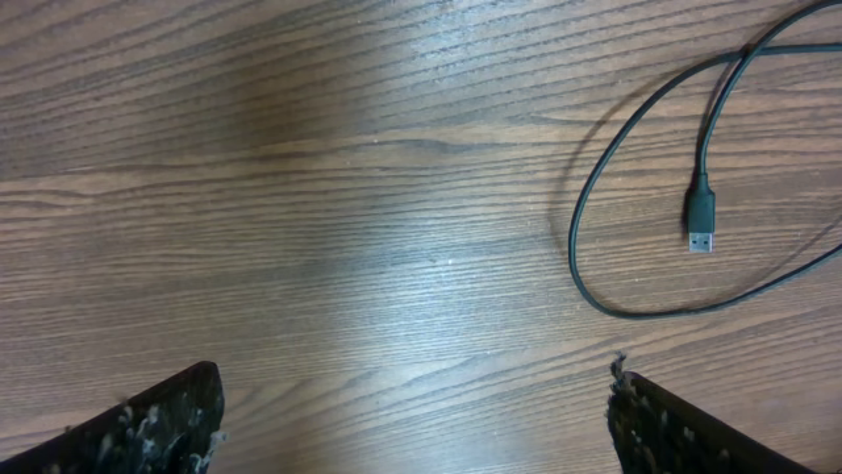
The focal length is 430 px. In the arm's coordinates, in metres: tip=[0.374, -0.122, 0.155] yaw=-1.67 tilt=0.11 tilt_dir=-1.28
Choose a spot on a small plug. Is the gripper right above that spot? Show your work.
Small plug: pixel (700, 196)
Where the gripper would land: (394, 181)
Gap right in the picture ≈ 0.184 m
Gap up in the picture ≈ -0.010 m
Picture right, in the arm's axes = (cos(yaw), sin(yaw)) = (cos(-1.67), sin(-1.67)) = (-0.099, -0.995)
Picture up, in the arm's axes = (-sin(yaw), cos(yaw)) = (0.995, -0.099)
Move = gap right × picture right + gap up × picture up = 0.184 × (-0.099, -0.995) + (-0.010) × (0.995, -0.099) = (-0.028, -0.182) m
Goal = tip + move = (0.374, -0.122) + (-0.028, -0.182) = (0.346, -0.304) m
Distance to move = √((-0.028)² + (-0.182)²) = 0.184 m
Lined up (within 0.02 m)? 0.184 ≥ 0.02, so no
